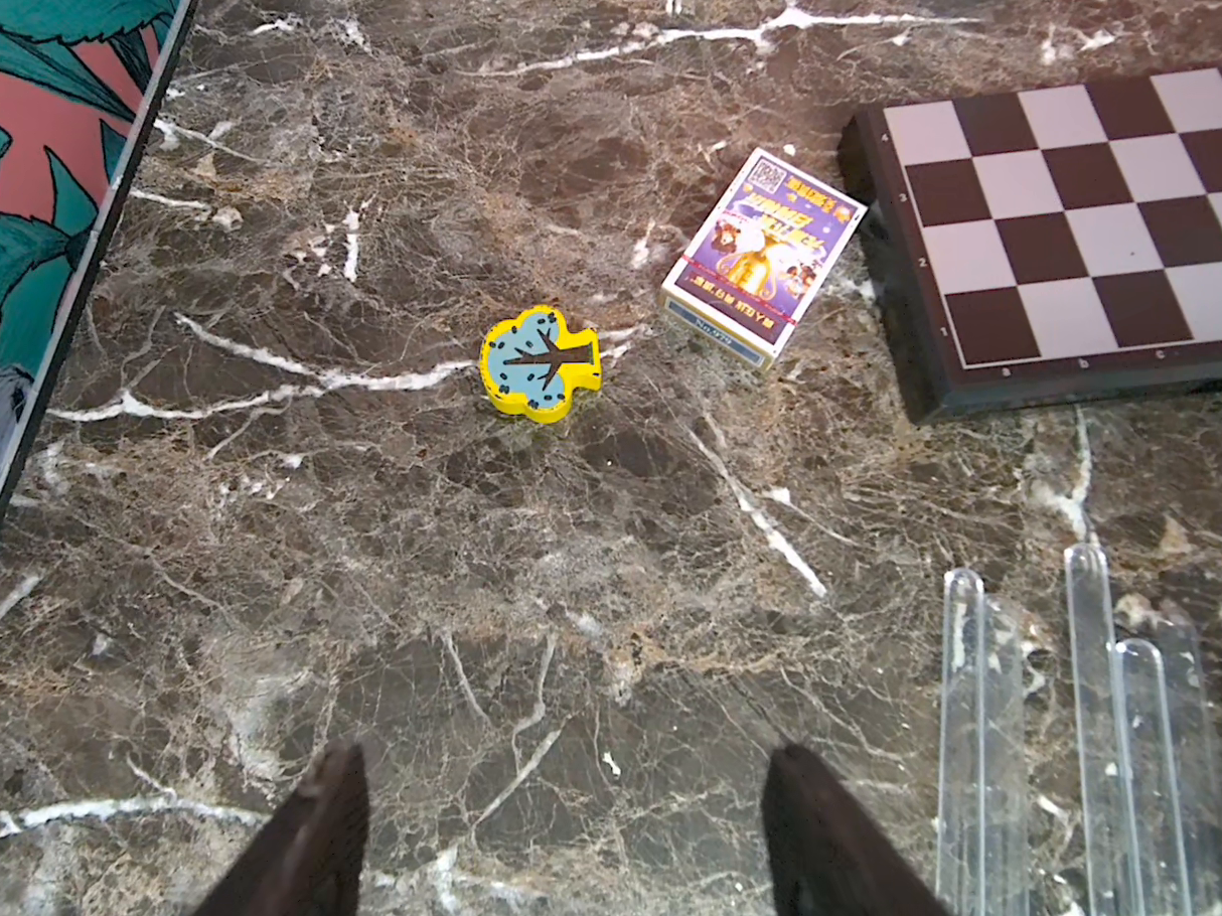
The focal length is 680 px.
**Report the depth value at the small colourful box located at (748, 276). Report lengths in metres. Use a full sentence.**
The z-distance from the camera to the small colourful box located at (748, 276) is 0.310 metres.

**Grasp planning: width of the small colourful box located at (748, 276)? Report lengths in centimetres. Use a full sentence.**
The small colourful box located at (748, 276) is roughly 5.9 centimetres across.

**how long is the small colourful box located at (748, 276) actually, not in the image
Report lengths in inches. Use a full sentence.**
At its longest, the small colourful box located at (748, 276) measures roughly 3.6 inches.

